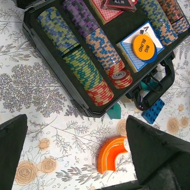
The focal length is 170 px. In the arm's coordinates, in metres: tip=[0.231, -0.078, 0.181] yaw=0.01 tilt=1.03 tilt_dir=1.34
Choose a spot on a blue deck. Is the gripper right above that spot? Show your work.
Blue deck: pixel (130, 55)
Going straight down, the gripper lands at: (41, 117)
Offset right in the image ≈ 0.149 m
Offset up in the image ≈ 0.114 m
Image right, in the arm's axes = (cos(yaw), sin(yaw)) = (cos(0.01), sin(0.01)) = (1.000, 0.010)
Image up, in the arm's axes = (-sin(yaw), cos(yaw)) = (-0.010, 1.000)
Move = offset right × image right + offset up × image up = 0.149 × (1.000, 0.010) + 0.114 × (-0.010, 1.000) = (0.148, 0.115) m
Target = tip + move = (0.231, -0.078) + (0.148, 0.115) = (0.379, 0.037) m
Distance to move = √(0.148² + 0.115²) = 0.187 m
Lined up (within 0.02 m)? 0.187 ≥ 0.02, so no
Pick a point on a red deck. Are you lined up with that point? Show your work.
Red deck: pixel (107, 12)
Going straight down, the gripper lands at: (41, 117)
Offset right in the image ≈ 0.100 m
Offset up in the image ≈ 0.188 m
Image right, in the arm's axes = (cos(yaw), sin(yaw)) = (cos(0.01), sin(0.01)) = (1.000, 0.010)
Image up, in the arm's axes = (-sin(yaw), cos(yaw)) = (-0.010, 1.000)
Move = offset right × image right + offset up × image up = 0.100 × (1.000, 0.010) + 0.188 × (-0.010, 1.000) = (0.098, 0.189) m
Target = tip + move = (0.231, -0.078) + (0.098, 0.189) = (0.329, 0.111) m
Distance to move = √(0.098² + 0.189²) = 0.213 m
Lined up (within 0.02 m)? 0.213 ≥ 0.02, so no
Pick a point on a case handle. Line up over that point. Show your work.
Case handle: pixel (162, 85)
Going straight down, the gripper lands at: (41, 117)
Offset right in the image ≈ 0.251 m
Offset up in the image ≈ 0.068 m
Image right, in the arm's axes = (cos(yaw), sin(yaw)) = (cos(0.01), sin(0.01)) = (1.000, 0.010)
Image up, in the arm's axes = (-sin(yaw), cos(yaw)) = (-0.010, 1.000)
Move = offset right × image right + offset up × image up = 0.251 × (1.000, 0.010) + 0.068 × (-0.010, 1.000) = (0.250, 0.071) m
Target = tip + move = (0.231, -0.078) + (0.250, 0.071) = (0.481, -0.007) m
Distance to move = √(0.250² + 0.071²) = 0.260 m
Already lined up (within 0.02 m)? 0.260 ≥ 0.02, so no
